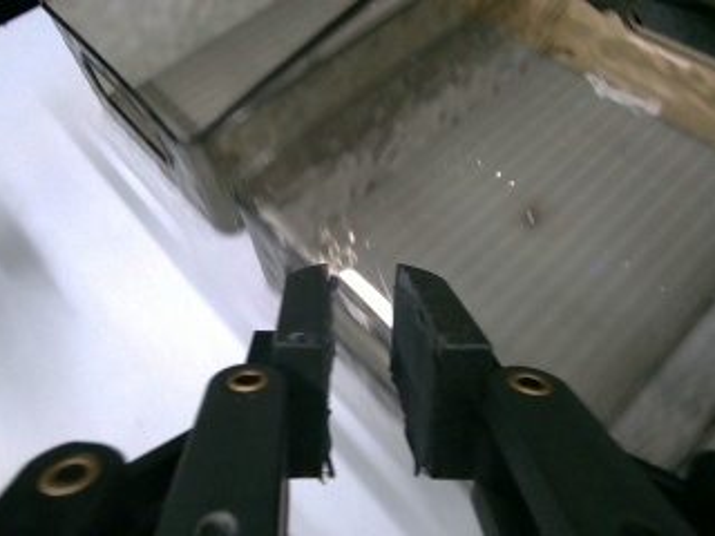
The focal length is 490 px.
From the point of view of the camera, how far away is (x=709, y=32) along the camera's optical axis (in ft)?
0.906

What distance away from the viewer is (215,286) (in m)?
0.253

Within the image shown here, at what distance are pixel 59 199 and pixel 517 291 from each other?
271mm

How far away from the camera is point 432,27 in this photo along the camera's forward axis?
0.266 m

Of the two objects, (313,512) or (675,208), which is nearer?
(313,512)

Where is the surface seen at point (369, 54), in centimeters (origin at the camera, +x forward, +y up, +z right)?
(24.2, 10.6, 0.6)

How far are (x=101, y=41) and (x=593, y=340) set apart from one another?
328 mm

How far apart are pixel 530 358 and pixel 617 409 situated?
40 millimetres

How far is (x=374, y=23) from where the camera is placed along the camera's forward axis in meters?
0.237

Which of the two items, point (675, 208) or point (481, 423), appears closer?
point (481, 423)

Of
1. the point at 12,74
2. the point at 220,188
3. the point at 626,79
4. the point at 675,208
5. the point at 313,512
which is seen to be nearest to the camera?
the point at 313,512

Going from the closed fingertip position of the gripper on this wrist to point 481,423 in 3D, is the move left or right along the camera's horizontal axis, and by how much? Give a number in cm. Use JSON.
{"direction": "right", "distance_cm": 2.0}

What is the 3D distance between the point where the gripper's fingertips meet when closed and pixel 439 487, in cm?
13.0

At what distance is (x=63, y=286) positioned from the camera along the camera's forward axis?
0.254 metres

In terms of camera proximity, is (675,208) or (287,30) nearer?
(675,208)

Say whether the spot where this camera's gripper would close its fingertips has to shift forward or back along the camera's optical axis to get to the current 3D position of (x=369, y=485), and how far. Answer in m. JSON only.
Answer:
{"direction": "forward", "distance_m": 0.093}

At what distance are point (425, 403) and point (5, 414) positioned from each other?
9.34 inches

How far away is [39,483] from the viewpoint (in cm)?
5.2

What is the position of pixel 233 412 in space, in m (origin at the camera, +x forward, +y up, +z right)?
(0.062, -0.019, -0.016)

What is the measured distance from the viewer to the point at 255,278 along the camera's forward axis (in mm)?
255

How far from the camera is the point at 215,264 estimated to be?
0.850 feet

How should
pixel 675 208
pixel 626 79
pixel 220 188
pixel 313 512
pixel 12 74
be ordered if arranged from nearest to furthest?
1. pixel 313 512
2. pixel 220 188
3. pixel 675 208
4. pixel 626 79
5. pixel 12 74

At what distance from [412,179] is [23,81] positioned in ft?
0.972

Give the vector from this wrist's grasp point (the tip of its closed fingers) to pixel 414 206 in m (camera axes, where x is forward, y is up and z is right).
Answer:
(0.163, 0.041, 0.033)

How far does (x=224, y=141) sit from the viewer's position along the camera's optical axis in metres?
0.208

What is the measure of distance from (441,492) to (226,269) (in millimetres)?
150

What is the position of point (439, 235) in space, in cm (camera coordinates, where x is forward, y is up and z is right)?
(26.6, 1.7, 4.3)
